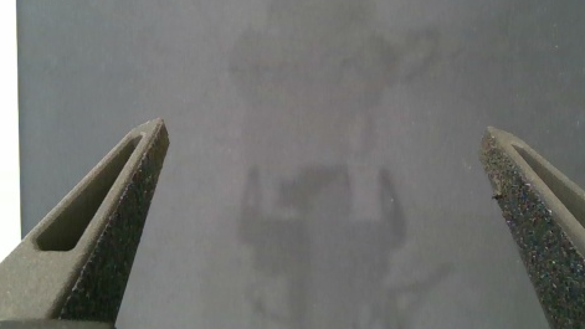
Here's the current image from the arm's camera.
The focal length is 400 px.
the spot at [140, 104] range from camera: 0.347 m.
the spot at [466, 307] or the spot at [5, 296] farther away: The spot at [466, 307].
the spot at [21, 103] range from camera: 0.353 m.
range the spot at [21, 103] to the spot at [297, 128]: 0.247 m.
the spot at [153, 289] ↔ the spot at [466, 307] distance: 0.262 m.
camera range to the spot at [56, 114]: 0.351 m.
